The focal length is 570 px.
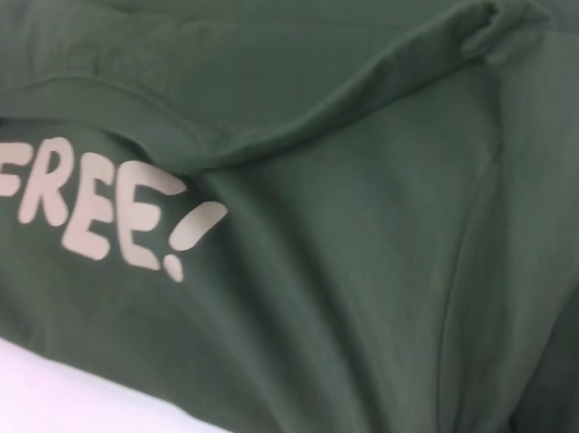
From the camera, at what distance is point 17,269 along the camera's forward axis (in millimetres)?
311

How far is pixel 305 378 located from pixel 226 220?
8.3 centimetres

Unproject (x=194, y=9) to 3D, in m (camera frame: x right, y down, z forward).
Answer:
(-0.053, -0.115, 0.321)

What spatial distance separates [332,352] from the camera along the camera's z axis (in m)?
0.23

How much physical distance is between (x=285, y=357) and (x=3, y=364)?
16.3 cm

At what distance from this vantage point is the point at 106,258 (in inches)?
11.68

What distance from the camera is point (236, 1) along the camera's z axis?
310 mm

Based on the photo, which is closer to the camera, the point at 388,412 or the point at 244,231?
the point at 388,412

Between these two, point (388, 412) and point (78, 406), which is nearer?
point (388, 412)

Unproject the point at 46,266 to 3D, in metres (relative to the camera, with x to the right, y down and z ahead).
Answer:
(-0.127, 0.026, 0.305)

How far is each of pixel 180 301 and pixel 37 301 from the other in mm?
85

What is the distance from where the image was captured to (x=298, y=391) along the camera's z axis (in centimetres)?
23.7

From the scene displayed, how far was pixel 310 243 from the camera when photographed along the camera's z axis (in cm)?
25.2

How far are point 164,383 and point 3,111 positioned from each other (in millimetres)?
203

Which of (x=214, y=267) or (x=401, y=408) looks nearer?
(x=401, y=408)

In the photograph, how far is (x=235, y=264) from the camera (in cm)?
26.5

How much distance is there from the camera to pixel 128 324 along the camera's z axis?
279 mm

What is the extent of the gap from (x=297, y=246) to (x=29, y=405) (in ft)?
0.53

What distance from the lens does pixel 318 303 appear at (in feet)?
0.79

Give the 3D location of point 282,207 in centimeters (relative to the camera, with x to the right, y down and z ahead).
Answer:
(-0.3, -0.4, 26.5)

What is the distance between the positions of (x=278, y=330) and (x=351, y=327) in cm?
3.3
